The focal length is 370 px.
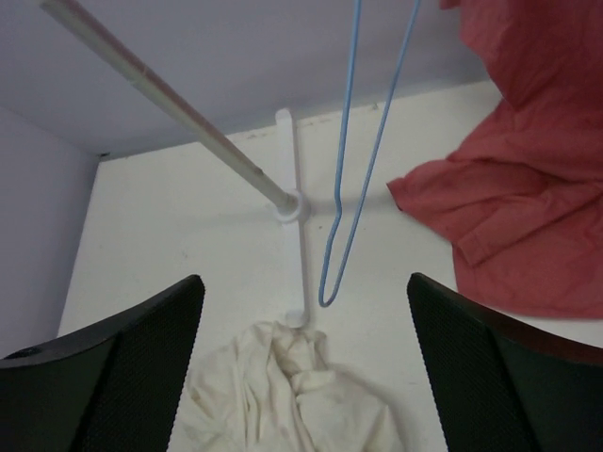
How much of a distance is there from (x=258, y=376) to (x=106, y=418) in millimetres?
440

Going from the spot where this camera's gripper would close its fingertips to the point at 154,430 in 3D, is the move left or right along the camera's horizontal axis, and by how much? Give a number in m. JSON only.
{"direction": "left", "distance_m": 0.042}

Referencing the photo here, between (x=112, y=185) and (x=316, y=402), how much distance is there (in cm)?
66.0

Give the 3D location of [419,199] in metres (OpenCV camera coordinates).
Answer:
(0.150, -0.044, 0.503)

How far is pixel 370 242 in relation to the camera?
54.3 centimetres

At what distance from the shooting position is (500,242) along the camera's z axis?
44.2 cm

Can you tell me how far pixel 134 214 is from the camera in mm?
766

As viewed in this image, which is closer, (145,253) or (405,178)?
(405,178)

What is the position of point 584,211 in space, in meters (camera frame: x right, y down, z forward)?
(0.327, -0.024, 0.434)

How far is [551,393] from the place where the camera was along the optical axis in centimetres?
6.3

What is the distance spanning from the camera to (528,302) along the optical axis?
0.433 metres

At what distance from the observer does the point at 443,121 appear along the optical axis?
1.824ft

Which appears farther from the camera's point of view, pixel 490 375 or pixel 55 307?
pixel 55 307

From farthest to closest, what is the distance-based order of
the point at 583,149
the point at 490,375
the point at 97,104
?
the point at 97,104, the point at 583,149, the point at 490,375

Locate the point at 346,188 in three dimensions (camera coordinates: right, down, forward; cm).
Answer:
(5.9, -6.8, 58.7)

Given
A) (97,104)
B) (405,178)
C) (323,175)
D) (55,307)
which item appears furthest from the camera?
(55,307)

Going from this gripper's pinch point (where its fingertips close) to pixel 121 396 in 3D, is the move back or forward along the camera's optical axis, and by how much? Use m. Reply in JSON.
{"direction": "back", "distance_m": 0.064}

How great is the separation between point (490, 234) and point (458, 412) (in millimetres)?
385

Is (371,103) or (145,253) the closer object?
(371,103)

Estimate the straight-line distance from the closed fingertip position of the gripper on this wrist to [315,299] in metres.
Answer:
0.409

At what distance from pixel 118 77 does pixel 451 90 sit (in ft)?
1.824

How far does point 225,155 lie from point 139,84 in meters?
0.129

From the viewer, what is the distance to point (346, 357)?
505 millimetres

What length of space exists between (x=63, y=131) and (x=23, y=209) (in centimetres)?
18.9

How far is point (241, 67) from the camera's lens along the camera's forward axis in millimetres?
592

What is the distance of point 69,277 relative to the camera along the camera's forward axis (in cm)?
82.2

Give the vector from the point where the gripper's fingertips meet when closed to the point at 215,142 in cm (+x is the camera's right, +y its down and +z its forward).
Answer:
(-10.0, -11.5, 25.2)
